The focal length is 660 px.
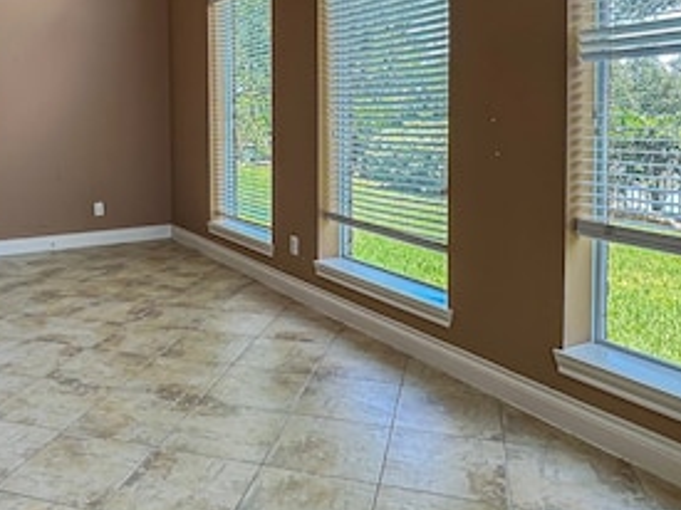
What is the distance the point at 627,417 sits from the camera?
2.60m

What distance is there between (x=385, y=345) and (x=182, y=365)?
107cm

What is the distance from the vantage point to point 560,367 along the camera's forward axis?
9.09 feet

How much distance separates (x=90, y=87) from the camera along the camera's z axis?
5.55 meters

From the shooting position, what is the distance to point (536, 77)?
2.65 metres

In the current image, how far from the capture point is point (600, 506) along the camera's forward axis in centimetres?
234

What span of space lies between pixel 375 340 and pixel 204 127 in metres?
2.59

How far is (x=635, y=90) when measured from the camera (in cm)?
245

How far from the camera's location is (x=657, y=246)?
2.43m

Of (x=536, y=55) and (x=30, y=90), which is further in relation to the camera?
(x=30, y=90)

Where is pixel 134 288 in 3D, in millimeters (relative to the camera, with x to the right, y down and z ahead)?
(-1461, 214, 4573)

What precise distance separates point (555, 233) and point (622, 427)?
69cm

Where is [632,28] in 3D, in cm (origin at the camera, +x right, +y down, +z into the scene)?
(100, -80, 236)

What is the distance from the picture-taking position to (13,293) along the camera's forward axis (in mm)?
4367

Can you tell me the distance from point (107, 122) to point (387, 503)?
456 centimetres

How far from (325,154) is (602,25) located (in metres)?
1.85

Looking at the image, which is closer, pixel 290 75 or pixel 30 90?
pixel 290 75

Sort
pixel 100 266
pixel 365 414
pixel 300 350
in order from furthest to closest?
1. pixel 100 266
2. pixel 300 350
3. pixel 365 414

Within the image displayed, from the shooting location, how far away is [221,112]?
17.1 ft

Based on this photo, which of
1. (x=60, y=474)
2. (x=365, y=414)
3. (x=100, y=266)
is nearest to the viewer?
(x=60, y=474)

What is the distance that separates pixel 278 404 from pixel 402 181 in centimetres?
132

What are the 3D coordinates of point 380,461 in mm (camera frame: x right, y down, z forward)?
(111, 695, 2524)

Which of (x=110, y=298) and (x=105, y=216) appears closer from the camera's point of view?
(x=110, y=298)
